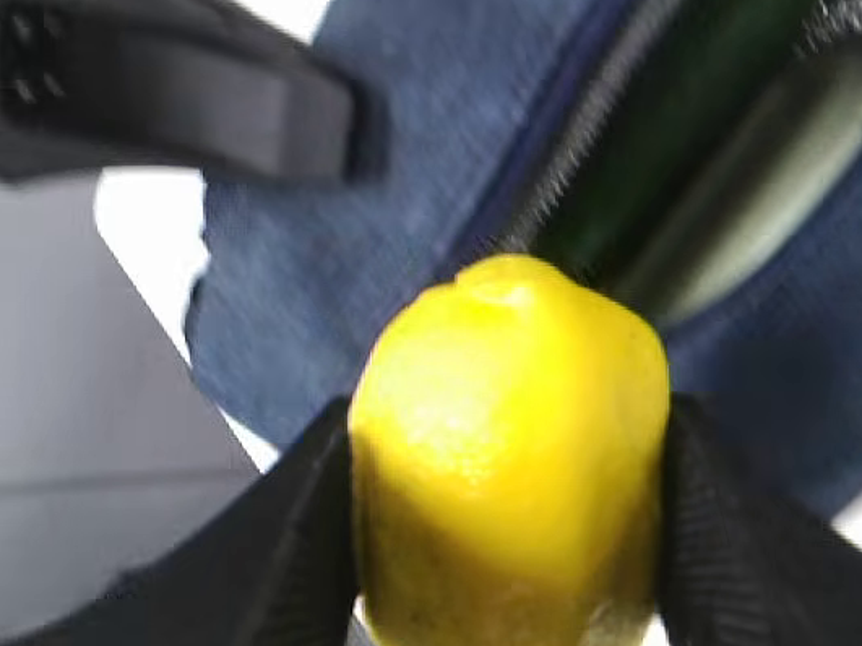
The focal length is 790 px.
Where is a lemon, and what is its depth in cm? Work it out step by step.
Pixel: (508, 411)
Endpoints: (354, 478), (658, 478)
Apparent size = 658 - 354 = 304 px
True size: about 4.1 cm
Depth = focal length * true size / apparent size = 790 * 4.1 / 304 = 10.7 cm
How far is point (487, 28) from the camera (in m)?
0.147
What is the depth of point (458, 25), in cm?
14.9
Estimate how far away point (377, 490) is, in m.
0.103
